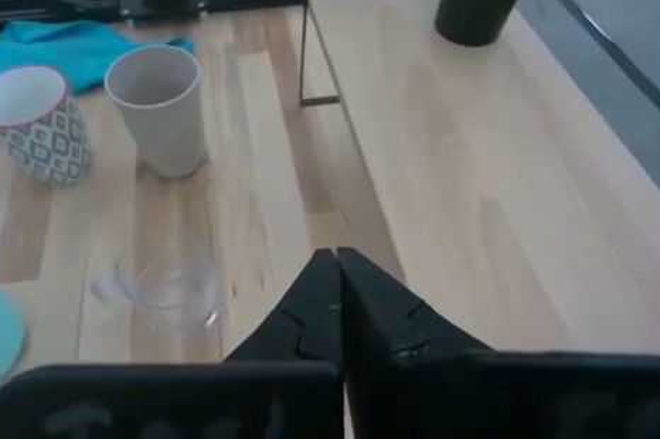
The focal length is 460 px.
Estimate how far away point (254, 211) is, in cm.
48.2
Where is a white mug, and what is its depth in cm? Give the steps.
Location: (152, 82)
Edge pixels: (150, 46), (159, 174)
Span in pixels = √((159 - 150)² + (174 - 46)²) = 128 px
Actual span ≈ 13.1 cm
Distance = focal length · actual span / span in pixels = 460 · 13.1 / 128 = 47.1 cm
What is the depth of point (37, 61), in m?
0.60
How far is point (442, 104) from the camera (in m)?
0.37
